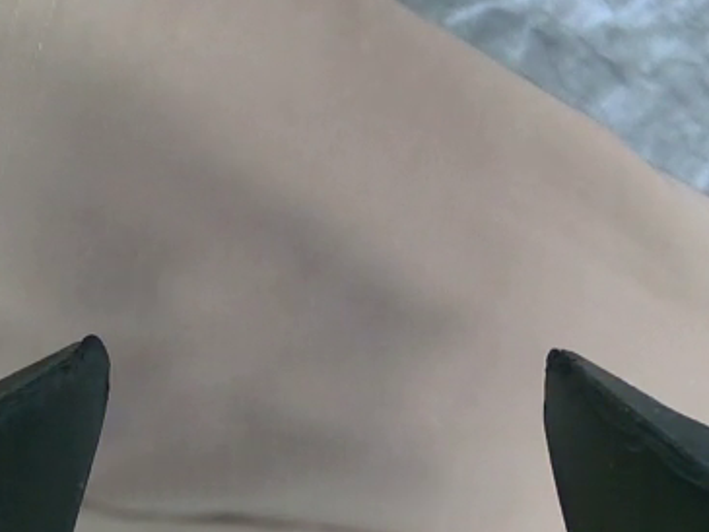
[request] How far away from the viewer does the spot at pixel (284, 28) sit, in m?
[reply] 0.197 m
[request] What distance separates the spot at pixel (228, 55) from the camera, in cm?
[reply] 19.3 cm
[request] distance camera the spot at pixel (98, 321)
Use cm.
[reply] 19.5 cm
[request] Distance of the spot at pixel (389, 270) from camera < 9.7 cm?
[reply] No
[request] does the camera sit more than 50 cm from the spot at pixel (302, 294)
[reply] No
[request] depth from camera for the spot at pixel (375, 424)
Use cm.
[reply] 23.6 cm
